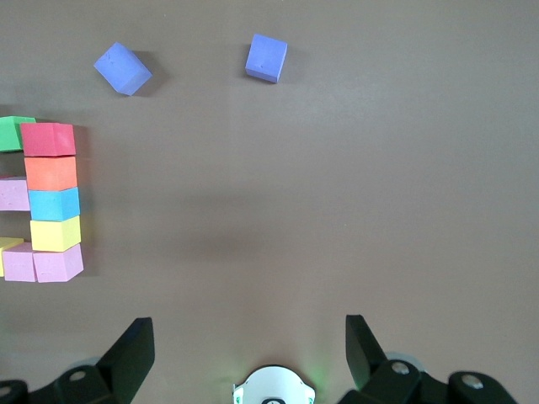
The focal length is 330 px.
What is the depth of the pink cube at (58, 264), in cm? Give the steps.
Actual size ≈ 5.9 cm
Edges: (57, 252), (61, 281)
Apparent size = √((61 − 57)² + (281 − 252)²) = 29 px
Distance from the camera = focal length × actual size / apparent size = 330 × 5.9 / 29 = 67.1 cm
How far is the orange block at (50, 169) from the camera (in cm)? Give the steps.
Actual size ≈ 6.2 cm
Edges: (50, 158), (51, 190)
Apparent size = √((51 − 50)² + (190 − 158)²) = 32 px
Distance from the camera = focal length × actual size / apparent size = 330 × 6.2 / 32 = 63.9 cm
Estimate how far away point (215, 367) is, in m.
0.75
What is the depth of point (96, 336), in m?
0.74
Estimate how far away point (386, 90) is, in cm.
62.6
